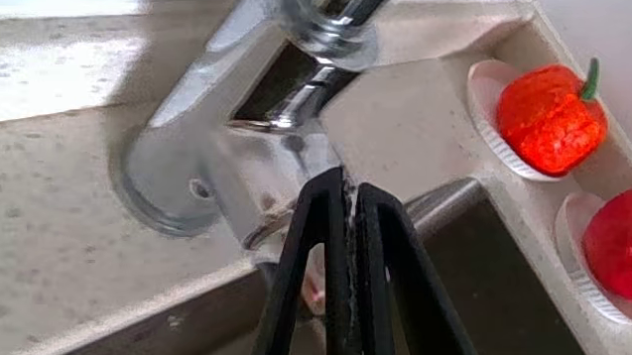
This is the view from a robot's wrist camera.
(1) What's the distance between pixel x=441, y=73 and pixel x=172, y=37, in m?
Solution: My estimate is 0.284m.
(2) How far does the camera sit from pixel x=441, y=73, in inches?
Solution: About 19.8in.
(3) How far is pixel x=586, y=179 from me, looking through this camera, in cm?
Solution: The depth is 53.5cm.
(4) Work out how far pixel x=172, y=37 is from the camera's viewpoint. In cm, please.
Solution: About 26.5cm from the camera.
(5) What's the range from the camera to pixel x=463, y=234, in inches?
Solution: Around 19.5in.
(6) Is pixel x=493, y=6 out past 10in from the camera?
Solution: yep
